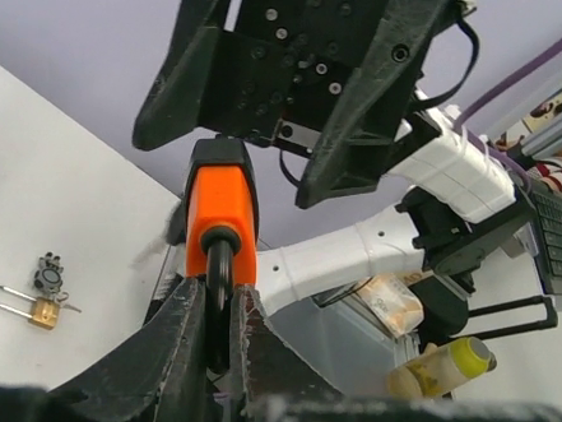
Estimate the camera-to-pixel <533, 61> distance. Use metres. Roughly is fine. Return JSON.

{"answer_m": 0.79}

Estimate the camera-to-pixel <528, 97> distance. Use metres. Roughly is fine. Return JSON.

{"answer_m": 0.85}

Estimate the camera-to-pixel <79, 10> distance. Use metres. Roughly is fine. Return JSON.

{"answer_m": 0.75}

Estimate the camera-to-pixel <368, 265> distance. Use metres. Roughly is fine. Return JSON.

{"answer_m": 0.60}

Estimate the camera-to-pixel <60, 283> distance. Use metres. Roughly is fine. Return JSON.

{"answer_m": 0.60}

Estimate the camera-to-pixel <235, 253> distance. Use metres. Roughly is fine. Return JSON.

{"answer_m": 0.15}

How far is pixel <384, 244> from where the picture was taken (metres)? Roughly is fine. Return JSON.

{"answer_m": 0.60}

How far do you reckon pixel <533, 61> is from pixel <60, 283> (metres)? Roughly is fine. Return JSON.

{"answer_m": 0.68}

